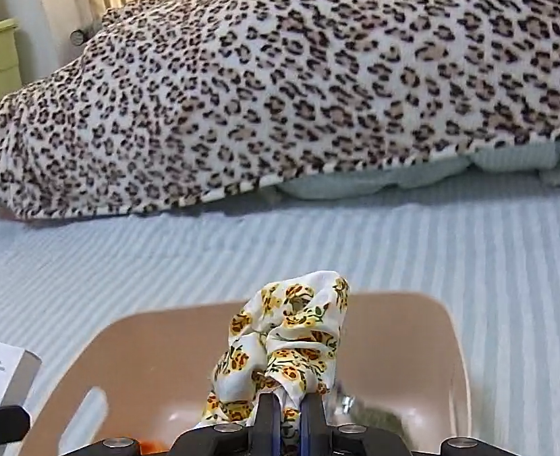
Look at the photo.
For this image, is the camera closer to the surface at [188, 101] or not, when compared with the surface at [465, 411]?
no
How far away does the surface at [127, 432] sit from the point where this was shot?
415 millimeters
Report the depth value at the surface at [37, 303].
687 millimeters
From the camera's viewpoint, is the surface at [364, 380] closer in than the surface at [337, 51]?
yes
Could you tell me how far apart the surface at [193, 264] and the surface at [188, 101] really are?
250 millimeters
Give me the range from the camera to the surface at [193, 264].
700 millimeters
